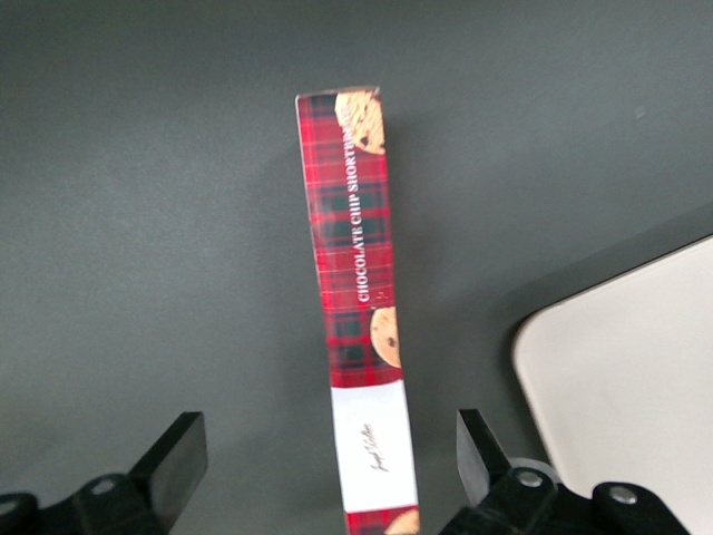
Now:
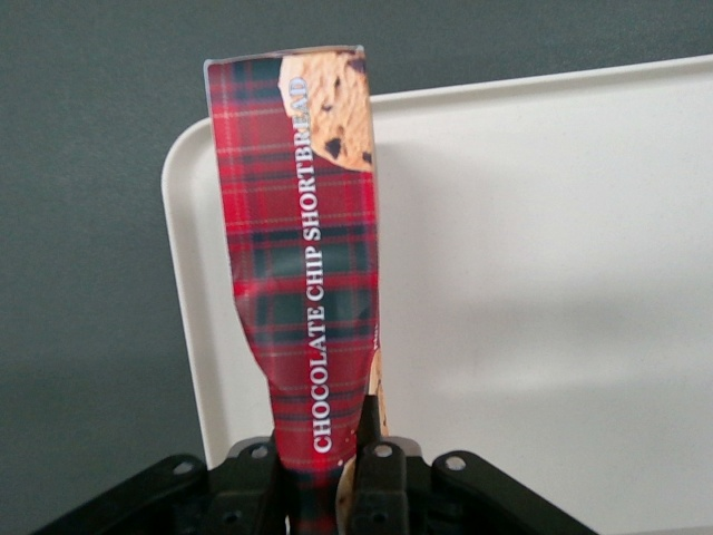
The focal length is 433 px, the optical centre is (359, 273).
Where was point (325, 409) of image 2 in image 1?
moved
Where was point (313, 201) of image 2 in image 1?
moved
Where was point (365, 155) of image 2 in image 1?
moved
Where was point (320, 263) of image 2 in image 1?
moved
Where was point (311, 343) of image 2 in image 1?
moved
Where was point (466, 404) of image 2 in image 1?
out of view
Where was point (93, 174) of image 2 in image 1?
[448, 375]
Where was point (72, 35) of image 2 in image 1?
[416, 288]
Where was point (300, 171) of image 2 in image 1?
moved
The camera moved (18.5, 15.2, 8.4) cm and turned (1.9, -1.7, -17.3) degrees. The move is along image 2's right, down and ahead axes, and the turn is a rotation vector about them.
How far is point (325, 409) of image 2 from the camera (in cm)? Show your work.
Match in image 1: it moved, so can't triangulate
Depth ≈ 10.8 cm
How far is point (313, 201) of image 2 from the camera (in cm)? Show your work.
Match in image 1: it moved, so can't triangulate
Depth ≈ 10.3 cm
